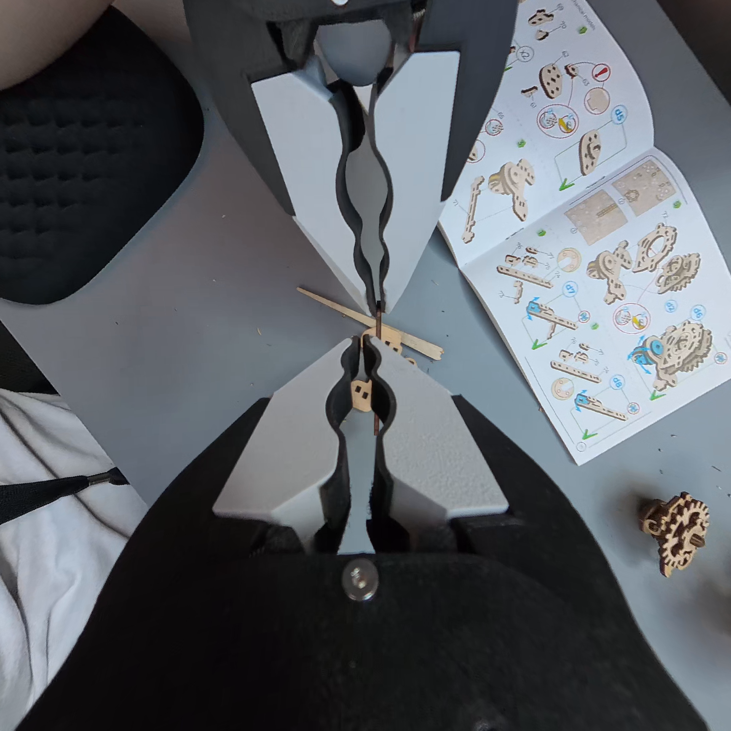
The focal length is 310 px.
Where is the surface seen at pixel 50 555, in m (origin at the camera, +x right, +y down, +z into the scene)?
(-0.228, 0.137, 0.222)

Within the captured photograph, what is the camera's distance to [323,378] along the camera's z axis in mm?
105

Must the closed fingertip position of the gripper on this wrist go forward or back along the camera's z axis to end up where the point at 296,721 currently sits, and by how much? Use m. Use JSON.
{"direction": "back", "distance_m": 0.116}

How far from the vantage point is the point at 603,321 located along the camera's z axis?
0.651 feet

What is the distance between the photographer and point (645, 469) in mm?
205

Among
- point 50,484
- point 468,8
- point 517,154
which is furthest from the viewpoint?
point 50,484

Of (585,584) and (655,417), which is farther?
(655,417)

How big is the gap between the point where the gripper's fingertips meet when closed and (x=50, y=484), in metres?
0.258

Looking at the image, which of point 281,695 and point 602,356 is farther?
point 602,356

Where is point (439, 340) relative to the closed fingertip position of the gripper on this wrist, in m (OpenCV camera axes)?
(0.051, -0.003, 0.052)

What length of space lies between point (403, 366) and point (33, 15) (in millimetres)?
253

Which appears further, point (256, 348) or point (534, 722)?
point (256, 348)

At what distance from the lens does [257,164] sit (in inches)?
4.35

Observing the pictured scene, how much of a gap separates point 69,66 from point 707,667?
22.17 inches

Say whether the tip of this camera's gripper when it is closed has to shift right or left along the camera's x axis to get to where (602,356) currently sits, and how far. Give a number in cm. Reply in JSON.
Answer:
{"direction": "right", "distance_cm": 15.6}

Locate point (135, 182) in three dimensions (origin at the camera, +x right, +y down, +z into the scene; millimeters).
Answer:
(-141, -112, 188)

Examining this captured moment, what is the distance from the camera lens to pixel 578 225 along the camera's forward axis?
0.634ft

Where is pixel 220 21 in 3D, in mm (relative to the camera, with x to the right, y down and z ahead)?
(-40, -95, 85)

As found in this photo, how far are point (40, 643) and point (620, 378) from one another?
430 mm

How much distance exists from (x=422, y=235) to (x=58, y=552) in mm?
327

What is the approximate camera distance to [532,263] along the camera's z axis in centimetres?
19.5

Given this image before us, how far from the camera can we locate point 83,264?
0.645ft

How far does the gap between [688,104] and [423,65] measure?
0.740 feet

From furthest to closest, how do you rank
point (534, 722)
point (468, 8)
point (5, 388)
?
point (5, 388) > point (468, 8) > point (534, 722)

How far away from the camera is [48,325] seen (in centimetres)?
20.9

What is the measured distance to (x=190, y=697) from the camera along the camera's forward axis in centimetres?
3.9

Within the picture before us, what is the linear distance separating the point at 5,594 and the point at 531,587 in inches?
12.39
